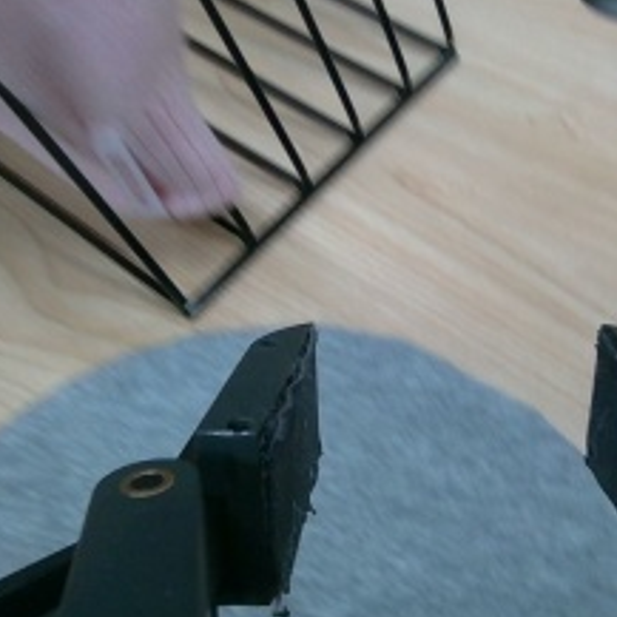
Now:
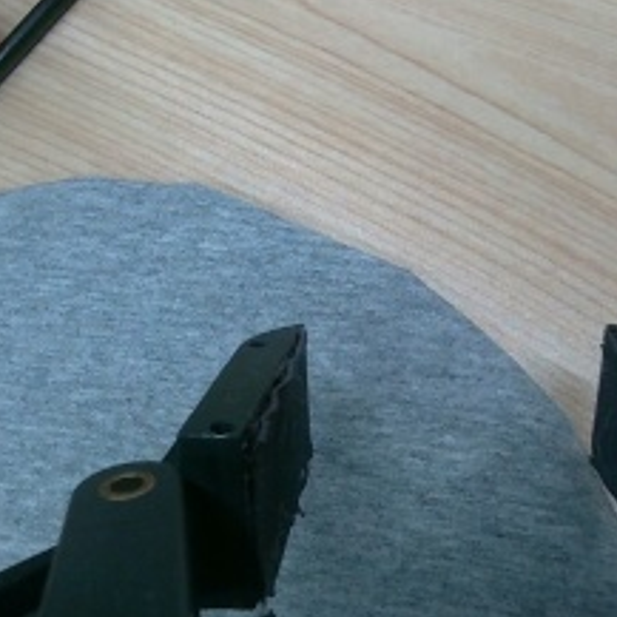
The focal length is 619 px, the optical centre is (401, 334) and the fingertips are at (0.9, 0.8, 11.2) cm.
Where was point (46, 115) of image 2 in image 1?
[291, 278]
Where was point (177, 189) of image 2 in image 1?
[383, 338]
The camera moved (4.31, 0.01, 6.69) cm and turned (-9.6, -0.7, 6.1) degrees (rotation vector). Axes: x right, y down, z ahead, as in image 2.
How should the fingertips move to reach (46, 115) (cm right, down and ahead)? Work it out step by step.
Match in image 1: (291, 278)
Lens distortion: small
Corrected for the turn = (291, 278) rotated by (9.6, 0.7, -6.1) degrees = (285, 183)
Shift in x = 285 - 46 = 239 px
Pixels from centre = 285 - 401 = -116 px
Depth = (focal length · move right - pixels from centre · move ahead) / shift = (619 · 4.31 - (-116) · 6.69) / 239 = (2667.89 - (-776.04)) / 239 = 3443.93 / 239 = 14.4 cm
Right of the camera = (x - centre x) · depth / focal length = (46 - 401) · 14.4 / 619 = -8.3 cm
Down from the camera = (y - centre y) · depth / focal length = (115 - 334) · 14.4 / 619 = -5.1 cm
From the fingertips = (right, down, depth) - fingertips = (-8.3, -5.1, 14.4) - (0.9, 0.8, 11.2) = (-9.2, -5.9, 3.2) cm
Would closing now pinch that exact spot? no
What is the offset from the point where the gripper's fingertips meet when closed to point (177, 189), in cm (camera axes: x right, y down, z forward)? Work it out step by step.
Match in image 1: (383, 338)
Lens distortion: small
Corrected for the turn = (383, 338) rotated by (9.6, 0.7, -6.1) degrees = (385, 235)
Shift in x = 385 - 177 = 208 px
Pixels from centre = 385 - 401 = -16 px
Depth = (focal length · move right - pixels from centre · move ahead) / shift = (619 · 4.31 - (-16) · 6.69) / 208 = (2667.89 - (-107.04)) / 208 = 2774.93 / 208 = 13.3 cm
Right of the camera = (x - centre x) · depth / focal length = (177 - 401) · 13.3 / 619 = -4.8 cm
Down from the camera = (y - centre y) · depth / focal length = (189 - 334) · 13.3 / 619 = -3.1 cm
From the fingertips = (right, down, depth) - fingertips = (-4.8, -3.1, 13.3) - (0.9, 0.8, 11.2) = (-5.7, -3.9, 2.1) cm
Would closing now pinch that exact spot? no
